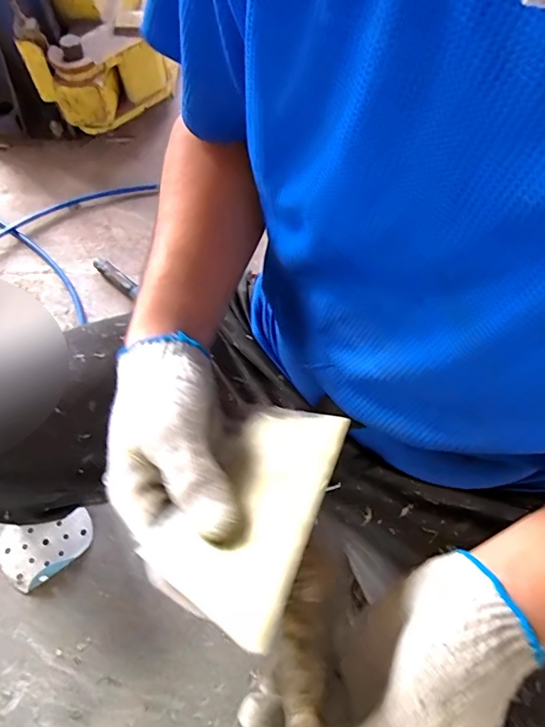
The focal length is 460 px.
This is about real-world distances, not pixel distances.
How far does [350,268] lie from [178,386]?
4.68 inches

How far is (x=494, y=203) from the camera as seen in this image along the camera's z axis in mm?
184

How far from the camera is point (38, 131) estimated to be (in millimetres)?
1027

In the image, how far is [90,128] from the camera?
984mm

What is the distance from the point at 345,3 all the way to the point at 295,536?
0.23 meters

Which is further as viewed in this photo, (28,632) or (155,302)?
(28,632)

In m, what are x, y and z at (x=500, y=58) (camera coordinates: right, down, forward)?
(0.077, -0.103, 0.156)

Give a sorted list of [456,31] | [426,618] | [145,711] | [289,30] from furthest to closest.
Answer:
[145,711] > [426,618] > [289,30] > [456,31]

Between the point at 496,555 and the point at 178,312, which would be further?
the point at 178,312

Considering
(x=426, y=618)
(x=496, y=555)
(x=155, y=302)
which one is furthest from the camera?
(x=155, y=302)

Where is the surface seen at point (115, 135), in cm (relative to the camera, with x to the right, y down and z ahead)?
(-35.2, -51.2, 103.6)

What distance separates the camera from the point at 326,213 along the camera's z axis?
0.25 meters

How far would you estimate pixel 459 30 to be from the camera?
15.8cm

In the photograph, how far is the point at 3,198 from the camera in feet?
3.32

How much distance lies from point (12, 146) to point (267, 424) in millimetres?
1107

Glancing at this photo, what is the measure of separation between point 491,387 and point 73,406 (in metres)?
0.32

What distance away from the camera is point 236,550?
21.9 cm

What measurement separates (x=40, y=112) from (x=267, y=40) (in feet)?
3.37

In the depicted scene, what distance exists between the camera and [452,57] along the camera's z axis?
16.4 centimetres

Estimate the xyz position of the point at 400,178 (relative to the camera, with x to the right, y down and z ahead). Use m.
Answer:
(0.057, -0.082, 0.204)

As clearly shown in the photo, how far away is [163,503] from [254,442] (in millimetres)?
65

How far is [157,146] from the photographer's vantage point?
1027 millimetres

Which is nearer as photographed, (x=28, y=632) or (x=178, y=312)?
(x=178, y=312)
